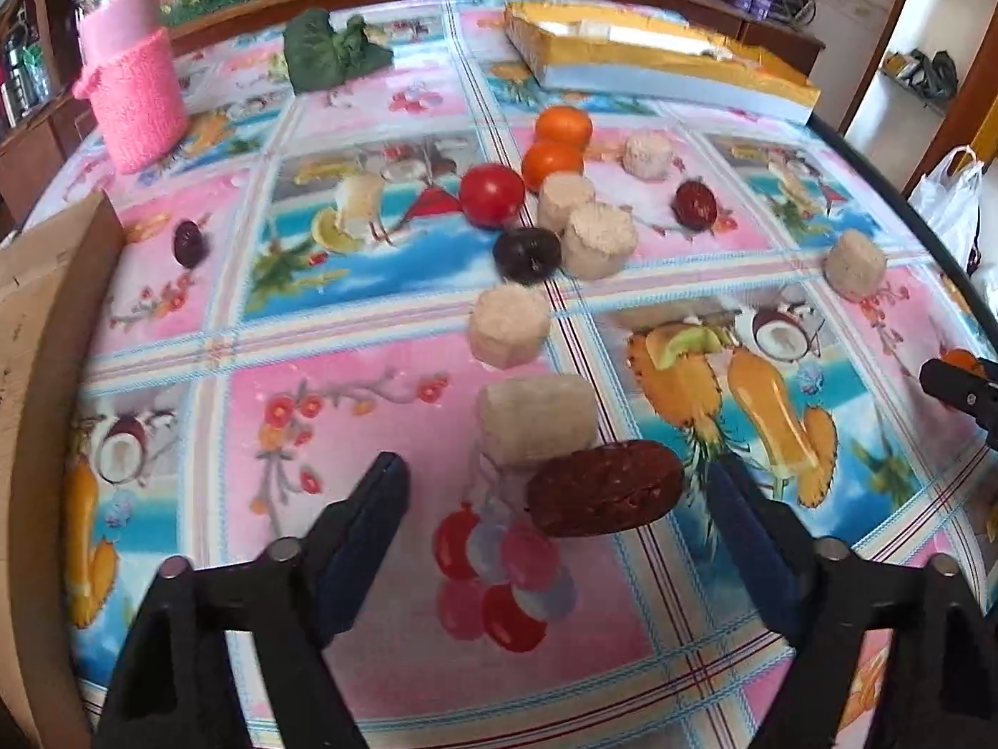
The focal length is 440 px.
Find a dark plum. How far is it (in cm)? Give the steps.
Pixel: (526, 253)
Edges: (492, 257), (561, 257)
Size in pixels = 561 - 492 = 69 px
Physical size: about 2.7 cm
Distance from the camera = focal length * physical size / size in pixels = 440 * 2.7 / 69 = 17.2 cm
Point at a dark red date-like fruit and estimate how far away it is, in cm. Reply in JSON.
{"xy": [604, 487], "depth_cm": 11.1}
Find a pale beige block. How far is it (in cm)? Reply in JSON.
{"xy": [536, 417], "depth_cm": 12.1}
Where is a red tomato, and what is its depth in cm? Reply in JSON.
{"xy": [492, 195], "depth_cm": 18.3}
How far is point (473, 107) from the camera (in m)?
0.271
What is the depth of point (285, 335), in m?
0.150
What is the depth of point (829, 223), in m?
0.257
